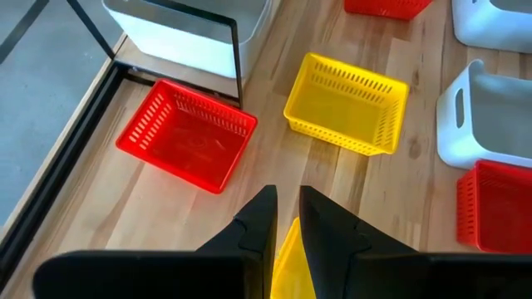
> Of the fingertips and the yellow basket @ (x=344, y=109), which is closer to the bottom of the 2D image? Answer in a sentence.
The fingertips are closer to the bottom edge than the yellow basket @ (x=344, y=109).
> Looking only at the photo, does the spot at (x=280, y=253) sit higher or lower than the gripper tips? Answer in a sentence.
In the photo, the spot at (x=280, y=253) appears lower than the gripper tips.
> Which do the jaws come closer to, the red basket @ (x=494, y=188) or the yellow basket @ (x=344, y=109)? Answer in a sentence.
The yellow basket sits closer.
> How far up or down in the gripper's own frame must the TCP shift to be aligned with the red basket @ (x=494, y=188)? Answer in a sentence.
You'd move 12.5 cm down.
